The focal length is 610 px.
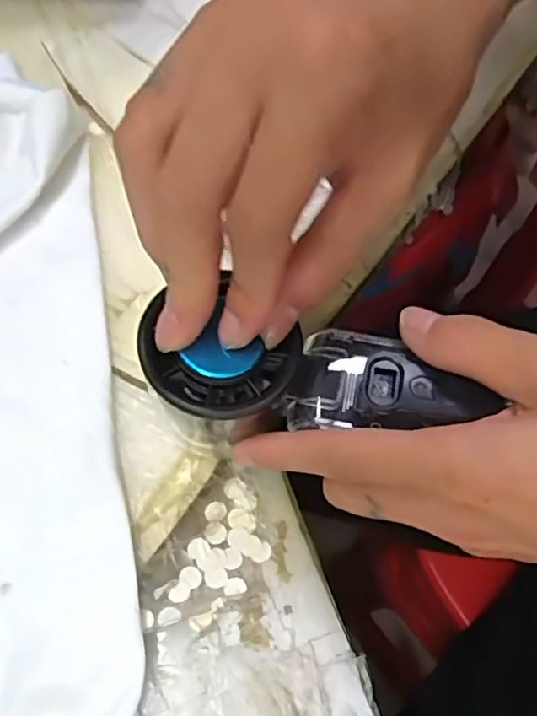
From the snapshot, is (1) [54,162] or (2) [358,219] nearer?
(2) [358,219]

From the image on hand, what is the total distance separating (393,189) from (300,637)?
17.0 cm

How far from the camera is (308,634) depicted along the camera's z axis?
23.3cm

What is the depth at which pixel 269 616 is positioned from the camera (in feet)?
0.775

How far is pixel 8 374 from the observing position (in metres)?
0.268

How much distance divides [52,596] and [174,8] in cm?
32.5

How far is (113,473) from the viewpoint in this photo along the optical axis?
0.819ft

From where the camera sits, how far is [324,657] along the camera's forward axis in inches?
9.05

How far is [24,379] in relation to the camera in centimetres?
26.7

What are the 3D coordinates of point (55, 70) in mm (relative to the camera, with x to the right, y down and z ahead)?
(-114, -146, 363)

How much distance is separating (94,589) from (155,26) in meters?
0.306

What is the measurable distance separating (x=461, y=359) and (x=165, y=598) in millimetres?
146

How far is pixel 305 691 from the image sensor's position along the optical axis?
22.7 centimetres

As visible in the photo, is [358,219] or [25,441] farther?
[25,441]

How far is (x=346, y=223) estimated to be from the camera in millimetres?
204

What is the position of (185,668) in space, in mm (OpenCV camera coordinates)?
(-34, 129, 229)

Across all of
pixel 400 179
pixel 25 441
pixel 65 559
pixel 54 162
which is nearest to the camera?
pixel 400 179

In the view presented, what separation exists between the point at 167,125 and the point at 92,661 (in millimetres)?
185

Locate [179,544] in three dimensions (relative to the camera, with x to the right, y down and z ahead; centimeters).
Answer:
(-3.8, 8.0, 24.5)

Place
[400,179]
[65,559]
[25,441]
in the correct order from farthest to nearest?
[25,441], [65,559], [400,179]

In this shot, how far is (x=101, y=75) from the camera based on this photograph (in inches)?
13.85

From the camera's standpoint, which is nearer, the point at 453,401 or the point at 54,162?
the point at 453,401

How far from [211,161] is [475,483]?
0.122m
